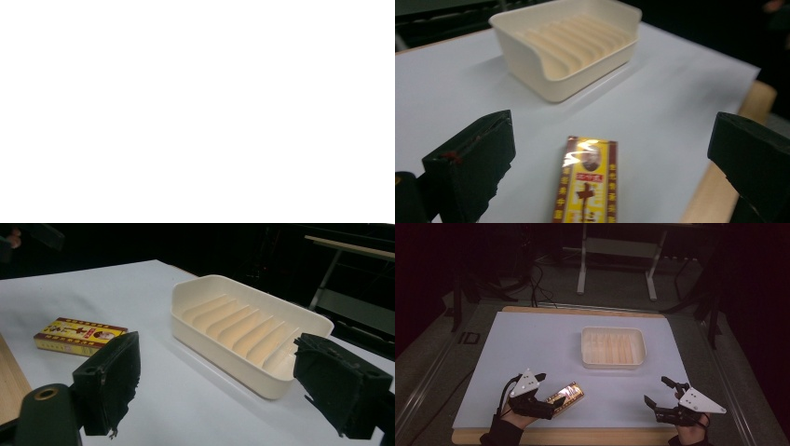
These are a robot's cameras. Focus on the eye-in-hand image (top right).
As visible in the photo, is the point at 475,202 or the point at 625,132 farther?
the point at 625,132

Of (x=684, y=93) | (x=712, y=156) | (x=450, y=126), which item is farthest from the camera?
(x=684, y=93)

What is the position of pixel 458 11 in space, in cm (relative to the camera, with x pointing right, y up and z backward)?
(-126.6, 95.2, -189.8)

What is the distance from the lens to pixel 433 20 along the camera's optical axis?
1.809m

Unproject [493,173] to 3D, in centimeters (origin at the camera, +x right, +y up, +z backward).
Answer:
(-3.5, -2.2, -7.1)

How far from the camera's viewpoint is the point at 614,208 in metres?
0.187

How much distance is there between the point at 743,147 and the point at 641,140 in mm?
208

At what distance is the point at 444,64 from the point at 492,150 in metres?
0.373

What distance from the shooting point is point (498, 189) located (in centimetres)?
21.2

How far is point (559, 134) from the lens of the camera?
270mm

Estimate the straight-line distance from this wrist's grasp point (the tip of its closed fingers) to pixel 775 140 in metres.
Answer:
0.070

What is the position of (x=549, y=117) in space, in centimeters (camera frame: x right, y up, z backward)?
(-6.1, -0.8, -28.9)

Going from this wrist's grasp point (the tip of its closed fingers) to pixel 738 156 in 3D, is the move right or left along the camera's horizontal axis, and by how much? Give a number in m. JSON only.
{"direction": "right", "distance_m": 0.044}

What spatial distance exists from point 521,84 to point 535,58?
0.316ft

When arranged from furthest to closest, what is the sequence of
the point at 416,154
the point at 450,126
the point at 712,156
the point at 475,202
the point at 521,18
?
the point at 521,18 > the point at 450,126 > the point at 416,154 > the point at 712,156 > the point at 475,202

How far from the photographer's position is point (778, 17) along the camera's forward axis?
0.216 metres

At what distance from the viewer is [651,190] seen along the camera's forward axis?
228mm

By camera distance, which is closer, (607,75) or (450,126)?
(450,126)

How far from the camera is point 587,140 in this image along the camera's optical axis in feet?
0.782

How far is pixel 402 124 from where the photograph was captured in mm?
255

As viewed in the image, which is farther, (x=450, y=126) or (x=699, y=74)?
(x=699, y=74)

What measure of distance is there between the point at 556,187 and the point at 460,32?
6.629 feet

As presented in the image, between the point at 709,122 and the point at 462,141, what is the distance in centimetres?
33.9

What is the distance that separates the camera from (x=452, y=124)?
0.264 metres

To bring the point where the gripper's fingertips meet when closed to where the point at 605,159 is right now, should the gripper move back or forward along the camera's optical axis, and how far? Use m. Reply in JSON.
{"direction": "forward", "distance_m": 0.109}

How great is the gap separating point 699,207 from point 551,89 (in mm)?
229

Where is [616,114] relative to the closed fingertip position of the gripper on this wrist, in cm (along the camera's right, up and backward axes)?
(2.6, 0.4, -19.5)
